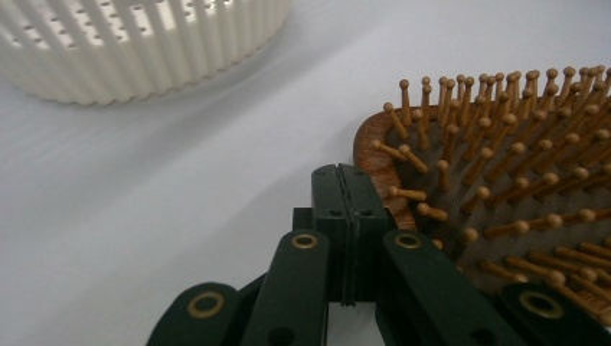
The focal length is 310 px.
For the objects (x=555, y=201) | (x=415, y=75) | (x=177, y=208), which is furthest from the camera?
(x=415, y=75)

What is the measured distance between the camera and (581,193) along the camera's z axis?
82mm

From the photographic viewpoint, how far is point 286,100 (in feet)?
0.459

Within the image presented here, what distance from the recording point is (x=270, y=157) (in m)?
0.124

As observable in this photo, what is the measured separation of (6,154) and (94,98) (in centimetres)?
3.7

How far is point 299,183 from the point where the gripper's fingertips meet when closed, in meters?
0.014

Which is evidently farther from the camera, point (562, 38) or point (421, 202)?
point (562, 38)

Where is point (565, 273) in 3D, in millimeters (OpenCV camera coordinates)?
(63, 24, 75)

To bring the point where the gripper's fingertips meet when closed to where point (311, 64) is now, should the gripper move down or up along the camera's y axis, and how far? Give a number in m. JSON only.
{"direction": "up", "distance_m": 0.061}

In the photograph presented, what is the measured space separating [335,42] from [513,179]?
4.46 inches

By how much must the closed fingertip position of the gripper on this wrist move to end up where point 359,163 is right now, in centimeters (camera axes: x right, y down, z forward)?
(0.6, -1.0, -2.0)

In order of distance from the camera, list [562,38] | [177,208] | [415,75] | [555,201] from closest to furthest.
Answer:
[555,201] < [177,208] < [415,75] < [562,38]

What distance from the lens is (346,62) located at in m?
0.155

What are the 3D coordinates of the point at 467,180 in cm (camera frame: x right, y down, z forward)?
(4.4, 0.2, 8.4)

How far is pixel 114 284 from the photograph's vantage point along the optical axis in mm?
96

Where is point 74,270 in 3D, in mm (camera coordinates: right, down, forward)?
(-73, 31, 97)

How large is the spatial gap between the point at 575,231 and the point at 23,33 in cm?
16.7

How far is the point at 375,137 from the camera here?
99 mm

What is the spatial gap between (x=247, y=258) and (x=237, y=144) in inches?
1.83

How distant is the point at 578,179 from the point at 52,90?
173 mm

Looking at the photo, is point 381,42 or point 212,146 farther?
point 381,42

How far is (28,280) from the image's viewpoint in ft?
0.311

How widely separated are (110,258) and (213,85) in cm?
8.2

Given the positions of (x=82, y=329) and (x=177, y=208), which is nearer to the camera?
(x=82, y=329)

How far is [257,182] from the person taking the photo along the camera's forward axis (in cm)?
11.8

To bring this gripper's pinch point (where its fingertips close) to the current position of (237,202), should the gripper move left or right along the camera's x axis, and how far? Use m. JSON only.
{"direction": "left", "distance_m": 0.035}

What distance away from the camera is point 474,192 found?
0.276 ft
